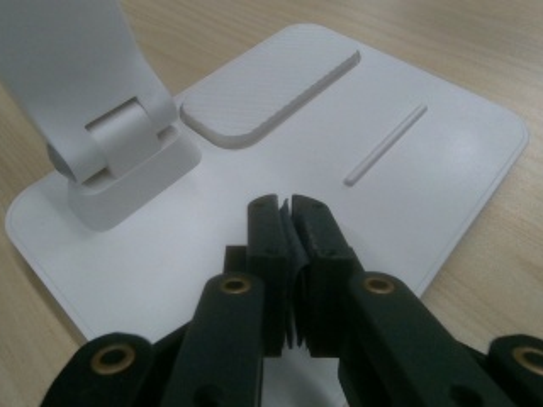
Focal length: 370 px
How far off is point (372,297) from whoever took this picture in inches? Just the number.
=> 2.6
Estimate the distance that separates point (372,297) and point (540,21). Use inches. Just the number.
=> 9.8
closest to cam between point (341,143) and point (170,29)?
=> point (341,143)
